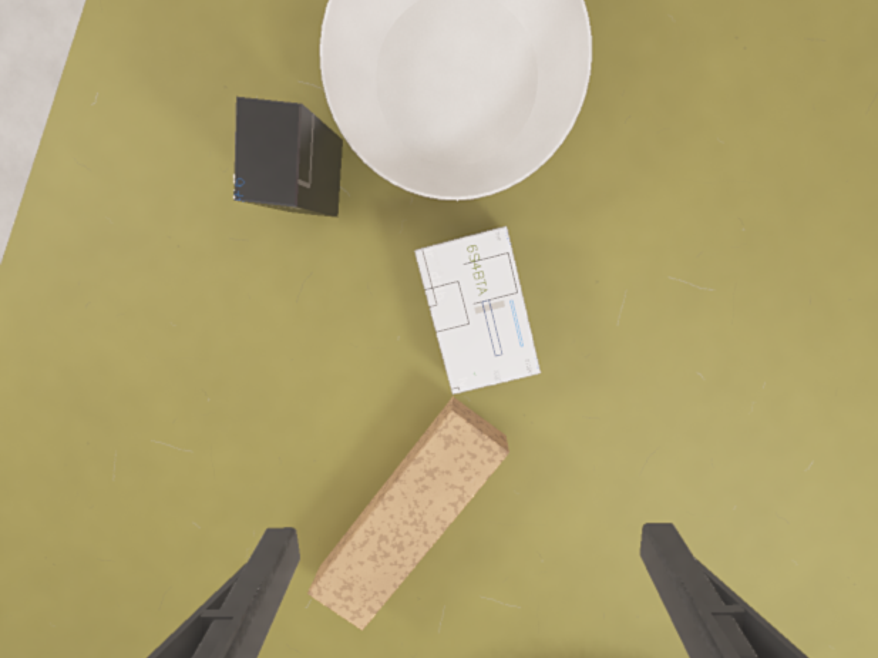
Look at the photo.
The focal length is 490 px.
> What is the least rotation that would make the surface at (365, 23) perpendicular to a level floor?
46 deg
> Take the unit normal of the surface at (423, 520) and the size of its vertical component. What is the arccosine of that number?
0 deg
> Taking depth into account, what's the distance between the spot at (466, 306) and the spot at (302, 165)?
9.8 cm
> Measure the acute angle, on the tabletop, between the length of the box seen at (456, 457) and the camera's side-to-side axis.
53 deg
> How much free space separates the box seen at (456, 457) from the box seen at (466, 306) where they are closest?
1.0 cm
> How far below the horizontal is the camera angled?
80 deg
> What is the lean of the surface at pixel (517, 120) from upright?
89 deg
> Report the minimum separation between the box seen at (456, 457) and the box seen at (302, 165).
11.9 cm
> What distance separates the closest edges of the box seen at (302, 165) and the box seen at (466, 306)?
4.8 cm
